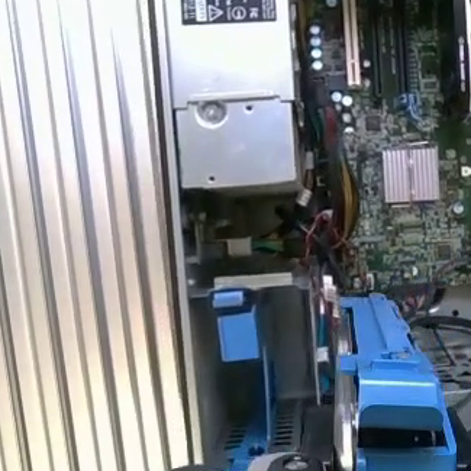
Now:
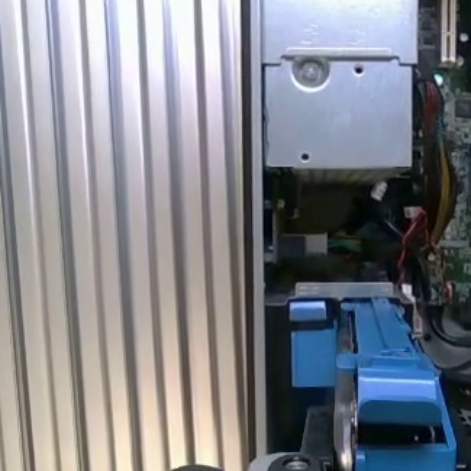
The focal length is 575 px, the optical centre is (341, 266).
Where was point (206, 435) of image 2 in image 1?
[175, 418]
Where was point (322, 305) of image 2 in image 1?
[240, 294]
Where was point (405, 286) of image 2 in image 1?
[325, 277]
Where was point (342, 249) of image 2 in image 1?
[266, 250]
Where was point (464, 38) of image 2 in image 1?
[367, 64]
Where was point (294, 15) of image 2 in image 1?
[195, 69]
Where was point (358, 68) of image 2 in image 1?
[249, 107]
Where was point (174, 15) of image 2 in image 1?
[123, 60]
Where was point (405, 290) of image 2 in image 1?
[325, 281]
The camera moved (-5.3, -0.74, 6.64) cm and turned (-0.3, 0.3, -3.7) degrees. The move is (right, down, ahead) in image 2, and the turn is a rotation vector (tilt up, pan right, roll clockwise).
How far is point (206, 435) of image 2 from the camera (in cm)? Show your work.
Match in image 1: (175, 418)
Lens distortion: small
With the camera's turn undone = (175, 418) rotated by (0.3, -0.3, 3.7) degrees = (163, 404)
Shift in x = 163 - 206 = -43 px
Pixels from centre = 163 - 341 = -178 px
Depth = (focal length · move right - pixels from centre · move ahead) / shift = (575 · (-5.3) - (-178) · 6.64) / (-43) = (-3047.5 - (-1181.92)) / (-43) = -1865.58 / (-43) = 43.4 cm
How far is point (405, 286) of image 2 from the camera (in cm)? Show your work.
Match in image 1: (325, 277)
Lens distortion: small
With the camera's turn undone = (325, 277) rotated by (0.3, -0.3, 3.7) degrees = (321, 273)
Shift in x = 321 - 405 = -84 px
Pixels from centre = 321 - 341 = -20 px
Depth = (focal length · move right - pixels from centre · move ahead) / shift = (575 · (-5.3) - (-20) · 6.64) / (-84) = (-3047.5 - (-132.8)) / (-84) = -2914.7 / (-84) = 34.7 cm
